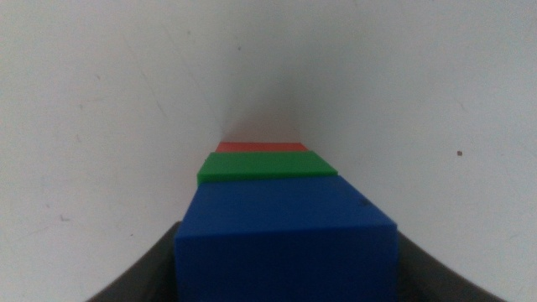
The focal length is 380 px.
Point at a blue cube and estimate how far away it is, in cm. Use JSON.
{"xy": [285, 243], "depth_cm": 9.8}
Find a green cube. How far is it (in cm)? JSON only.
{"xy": [264, 166], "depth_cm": 17.6}
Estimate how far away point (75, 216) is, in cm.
23.1
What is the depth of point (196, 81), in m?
0.22
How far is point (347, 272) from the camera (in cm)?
9.9
